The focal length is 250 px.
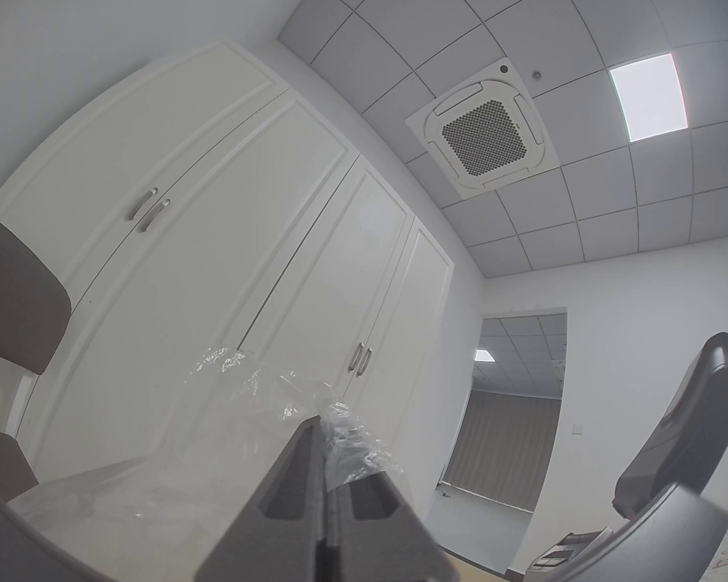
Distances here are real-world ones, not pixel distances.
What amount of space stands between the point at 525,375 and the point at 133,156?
6422mm

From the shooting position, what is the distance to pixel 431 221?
238.3 cm

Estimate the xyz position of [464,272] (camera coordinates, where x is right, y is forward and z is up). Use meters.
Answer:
(1.107, 2.722, 0.207)

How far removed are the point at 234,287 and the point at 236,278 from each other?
0.024 metres

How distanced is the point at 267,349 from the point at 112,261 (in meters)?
0.466

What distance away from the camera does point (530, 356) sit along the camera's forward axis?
419.7 cm

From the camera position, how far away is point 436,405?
2.148 meters

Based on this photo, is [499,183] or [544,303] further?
[544,303]

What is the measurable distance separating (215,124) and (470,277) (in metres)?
2.786

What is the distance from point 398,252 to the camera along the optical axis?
1081mm

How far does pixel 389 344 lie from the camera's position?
988 millimetres

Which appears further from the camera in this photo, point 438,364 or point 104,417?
point 438,364

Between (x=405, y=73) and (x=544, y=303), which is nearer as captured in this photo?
(x=405, y=73)

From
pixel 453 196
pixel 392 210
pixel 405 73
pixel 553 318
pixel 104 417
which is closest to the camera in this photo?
pixel 104 417

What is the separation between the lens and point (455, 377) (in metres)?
2.388

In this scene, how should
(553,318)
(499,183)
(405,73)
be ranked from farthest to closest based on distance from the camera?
(553,318) → (499,183) → (405,73)

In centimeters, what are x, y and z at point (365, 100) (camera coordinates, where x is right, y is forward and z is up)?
(5.8, 179.4, 157.2)

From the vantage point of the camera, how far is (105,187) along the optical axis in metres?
0.394

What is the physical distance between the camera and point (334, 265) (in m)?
0.845

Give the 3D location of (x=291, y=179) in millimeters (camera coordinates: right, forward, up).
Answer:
(-231, 769, 370)

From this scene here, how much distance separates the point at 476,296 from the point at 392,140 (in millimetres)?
1909

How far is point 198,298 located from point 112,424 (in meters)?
0.386

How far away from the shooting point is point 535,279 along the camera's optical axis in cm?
257.6
